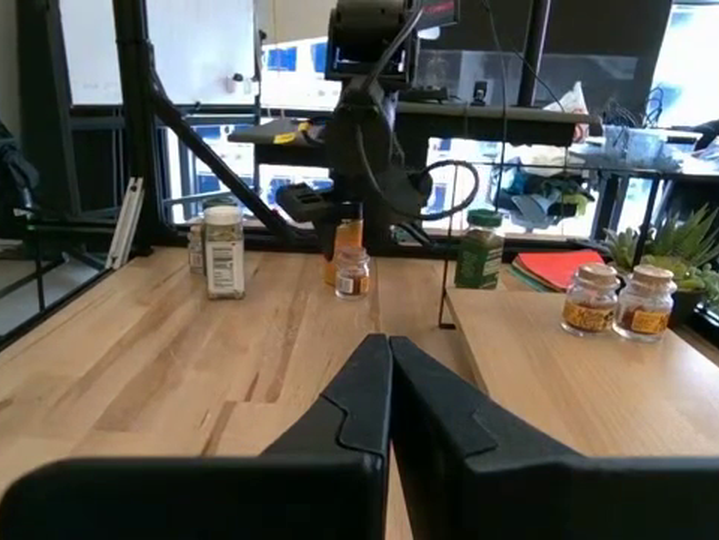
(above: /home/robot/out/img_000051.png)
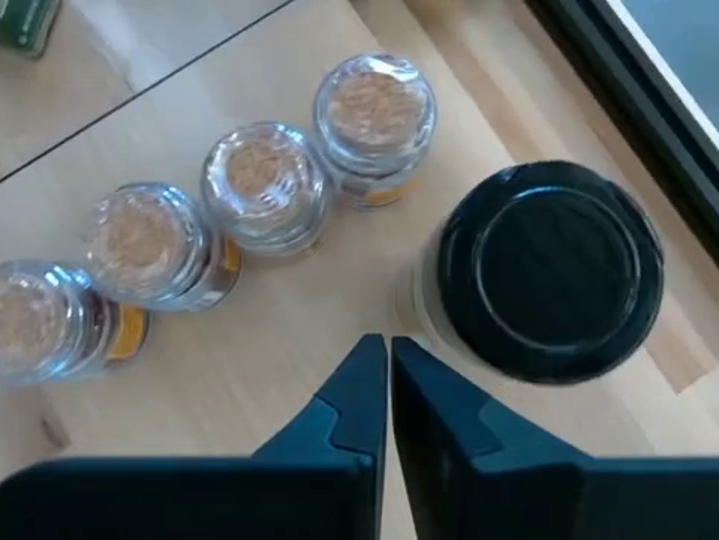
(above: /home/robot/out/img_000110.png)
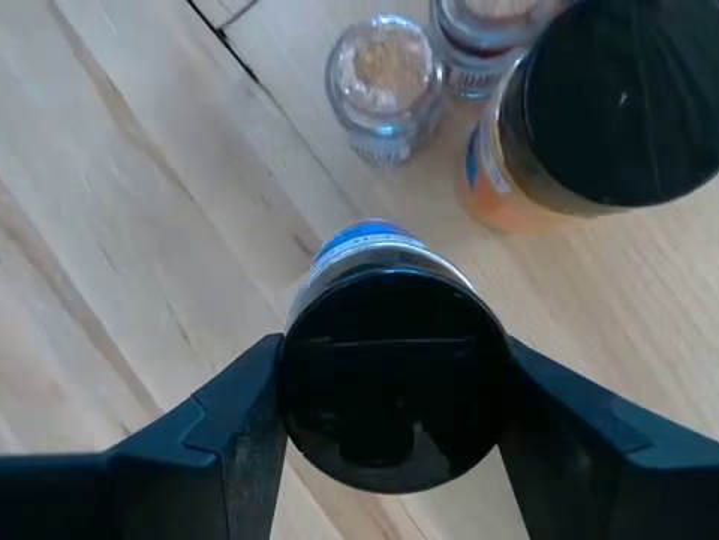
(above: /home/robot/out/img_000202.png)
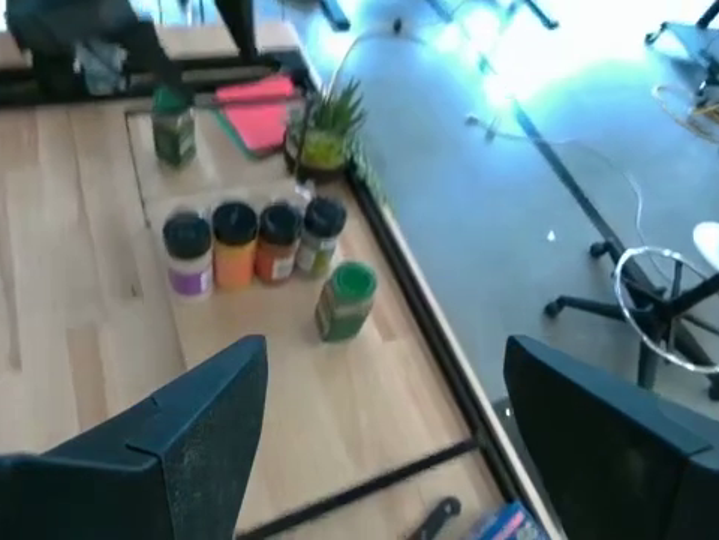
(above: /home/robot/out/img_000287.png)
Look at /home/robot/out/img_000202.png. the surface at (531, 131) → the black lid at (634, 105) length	0.8 inches.
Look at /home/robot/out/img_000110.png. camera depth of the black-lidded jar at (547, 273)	3.7 inches.
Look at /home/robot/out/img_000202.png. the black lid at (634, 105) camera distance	3.8 inches.
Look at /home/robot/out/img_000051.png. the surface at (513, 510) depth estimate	1.8 inches.
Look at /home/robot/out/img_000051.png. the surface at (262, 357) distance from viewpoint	18.3 inches.
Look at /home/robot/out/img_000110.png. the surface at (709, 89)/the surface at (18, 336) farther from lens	The surface at (709, 89).
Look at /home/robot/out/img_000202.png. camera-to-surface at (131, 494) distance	1.5 inches.
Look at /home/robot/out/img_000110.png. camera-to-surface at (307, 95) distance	8.2 inches.
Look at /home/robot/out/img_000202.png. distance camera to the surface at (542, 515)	3.1 inches.
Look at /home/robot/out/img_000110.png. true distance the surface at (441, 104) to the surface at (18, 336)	8.4 inches.
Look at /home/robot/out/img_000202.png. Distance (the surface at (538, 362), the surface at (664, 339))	5.8 inches.
